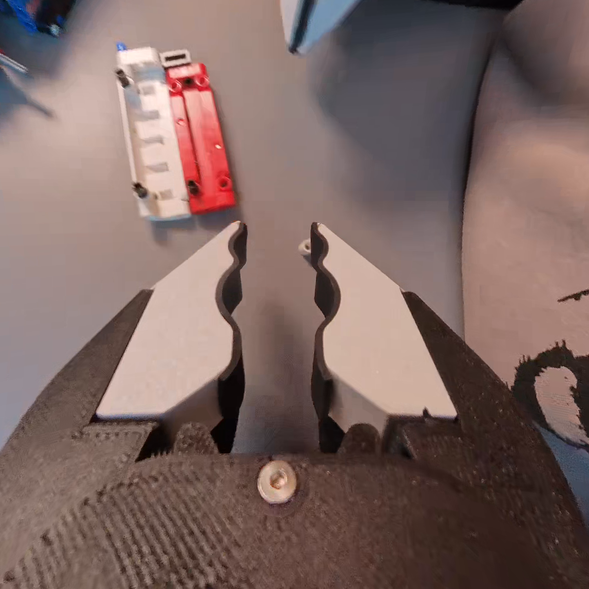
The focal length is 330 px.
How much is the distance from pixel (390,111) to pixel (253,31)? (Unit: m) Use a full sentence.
The real-world distance between pixel (390,111) and pixel (253,31) is approximately 0.107 meters.
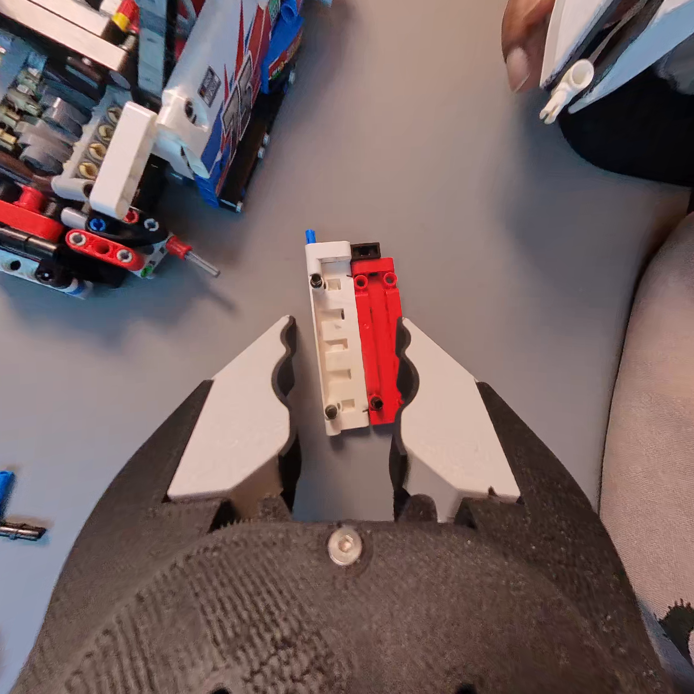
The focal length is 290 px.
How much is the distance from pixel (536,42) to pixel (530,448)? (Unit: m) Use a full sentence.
The real-world distance between pixel (536,42) and pixel (530,448) is approximately 0.164 meters.
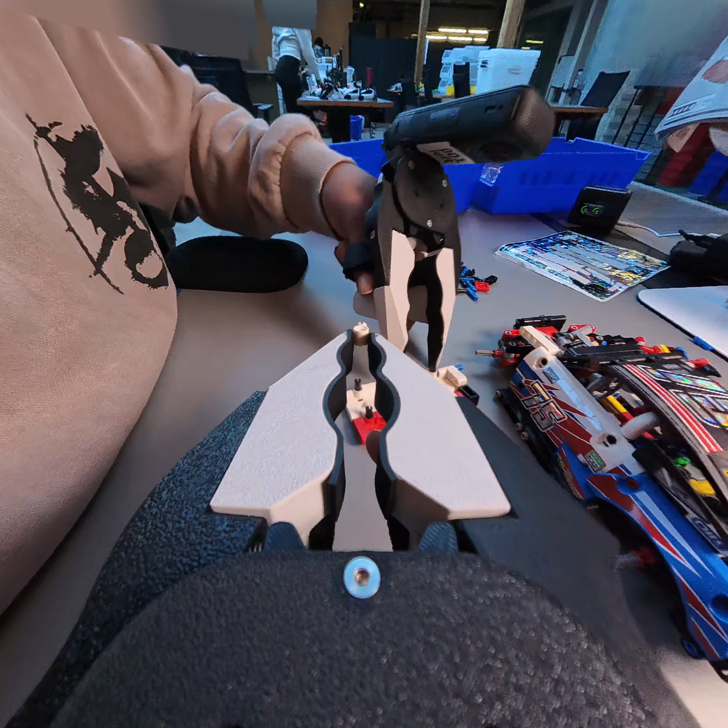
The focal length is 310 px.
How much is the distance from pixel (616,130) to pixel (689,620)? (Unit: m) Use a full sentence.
The real-world distance between pixel (616,130) and pixel (689,620) is approximately 6.340 meters.
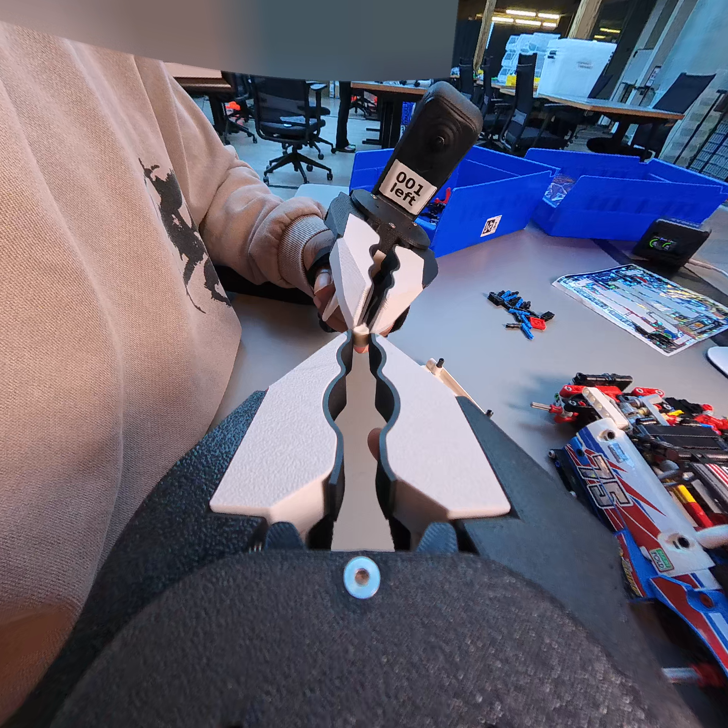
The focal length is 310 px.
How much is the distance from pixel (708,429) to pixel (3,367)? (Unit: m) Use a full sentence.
The real-world distance between pixel (708,429) and pixel (3,367) is approximately 0.388 meters.
